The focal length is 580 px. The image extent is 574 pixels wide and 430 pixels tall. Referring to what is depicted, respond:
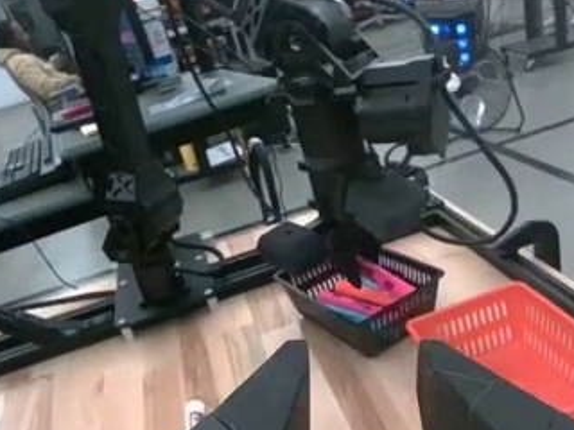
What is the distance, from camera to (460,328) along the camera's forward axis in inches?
19.28

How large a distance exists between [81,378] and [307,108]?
1.267ft

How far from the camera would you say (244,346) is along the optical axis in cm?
61.0

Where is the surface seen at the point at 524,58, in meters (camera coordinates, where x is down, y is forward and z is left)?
(-1.157, 4.323, -1.761)

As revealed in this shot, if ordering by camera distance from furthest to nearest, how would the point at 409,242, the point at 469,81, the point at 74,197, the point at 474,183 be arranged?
the point at 469,81 → the point at 474,183 → the point at 74,197 → the point at 409,242

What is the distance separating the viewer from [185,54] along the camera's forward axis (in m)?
1.44

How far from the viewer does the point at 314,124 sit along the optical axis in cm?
49.6

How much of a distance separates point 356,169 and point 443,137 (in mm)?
80

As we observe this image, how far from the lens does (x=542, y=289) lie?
550 millimetres

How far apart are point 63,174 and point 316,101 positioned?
2.667 feet

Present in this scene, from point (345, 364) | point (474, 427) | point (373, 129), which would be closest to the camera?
point (474, 427)

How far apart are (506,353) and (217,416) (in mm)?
470

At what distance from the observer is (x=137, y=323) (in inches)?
26.84

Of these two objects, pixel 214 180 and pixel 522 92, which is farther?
pixel 522 92

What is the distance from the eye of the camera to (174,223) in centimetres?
68.9

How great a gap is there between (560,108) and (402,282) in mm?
3410

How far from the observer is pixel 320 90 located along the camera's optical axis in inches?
18.80

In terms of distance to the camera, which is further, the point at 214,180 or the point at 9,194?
the point at 214,180

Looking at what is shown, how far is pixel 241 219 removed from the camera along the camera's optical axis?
116.26 inches

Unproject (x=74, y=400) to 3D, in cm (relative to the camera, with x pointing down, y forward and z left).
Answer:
(19.3, 59.7, 22.0)

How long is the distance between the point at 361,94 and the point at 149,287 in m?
0.36

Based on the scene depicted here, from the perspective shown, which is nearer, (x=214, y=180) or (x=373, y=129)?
(x=373, y=129)

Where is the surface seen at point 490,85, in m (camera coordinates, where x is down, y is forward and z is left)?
(-0.745, 3.367, -1.175)
